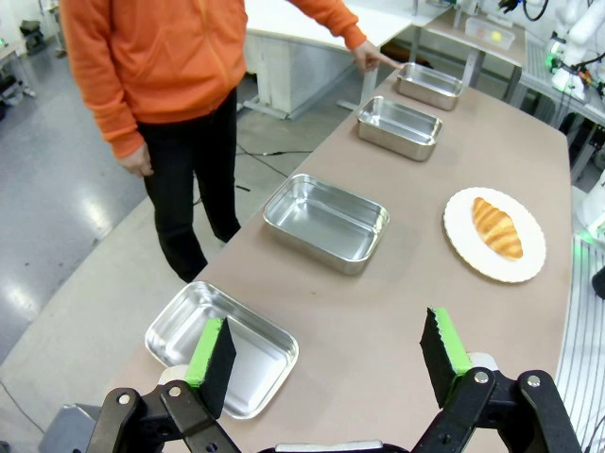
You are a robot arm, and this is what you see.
**How far is the spot at pixel <111, 78> from where the picture was taken?**
Looks like 582 millimeters.

**Find the real distance, not the image one, between the spot at pixel <70, 206> and the spot at pixel <111, 78>.**
I'd say 1565 millimeters.

**What is the depth value of the spot at pixel <215, 246>?**
The spot at pixel <215, 246> sits about 1617 millimeters away.

**Of the spot at pixel <552, 419> and the spot at pixel <70, 206>, which lies nearer to the camera?**
That would be the spot at pixel <552, 419>.

**As seen in the photo, which lies farther from the camera: the spot at pixel <41, 257> or the spot at pixel <439, 226>?**
The spot at pixel <41, 257>, it's more distant.

**I'm wondering how far the spot at pixel <94, 403> is from the spot at pixel <552, 419>.**
They're about 1591 millimeters apart.

